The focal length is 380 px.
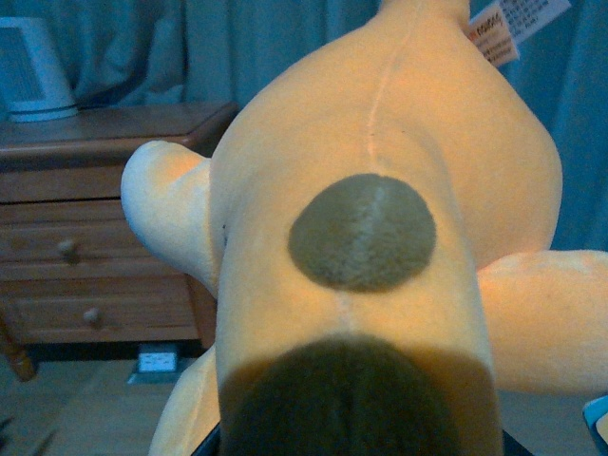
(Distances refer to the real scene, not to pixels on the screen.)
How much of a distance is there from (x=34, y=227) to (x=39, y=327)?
246 mm

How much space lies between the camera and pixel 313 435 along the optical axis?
0.164 ft

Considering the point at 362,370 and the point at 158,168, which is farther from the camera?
the point at 158,168

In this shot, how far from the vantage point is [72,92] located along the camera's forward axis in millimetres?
779

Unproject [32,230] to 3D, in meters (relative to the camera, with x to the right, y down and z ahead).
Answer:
(-0.481, -0.003, 0.664)

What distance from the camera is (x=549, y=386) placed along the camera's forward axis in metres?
0.099

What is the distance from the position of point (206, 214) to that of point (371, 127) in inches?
2.34

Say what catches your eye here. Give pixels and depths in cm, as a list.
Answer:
- orange-yellow plush toy (379, 123): 7.8 cm

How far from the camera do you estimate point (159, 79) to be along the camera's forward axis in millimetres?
818

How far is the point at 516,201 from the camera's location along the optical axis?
0.103 meters

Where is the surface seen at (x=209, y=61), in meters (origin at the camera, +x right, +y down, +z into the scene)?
(-0.202, -0.366, 0.804)

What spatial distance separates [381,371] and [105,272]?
75.6 cm

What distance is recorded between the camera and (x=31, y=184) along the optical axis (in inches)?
24.74

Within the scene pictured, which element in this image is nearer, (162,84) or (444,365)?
(444,365)

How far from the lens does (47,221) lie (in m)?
0.657

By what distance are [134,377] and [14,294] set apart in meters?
0.284

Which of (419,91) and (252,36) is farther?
(252,36)

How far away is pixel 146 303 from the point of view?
742mm
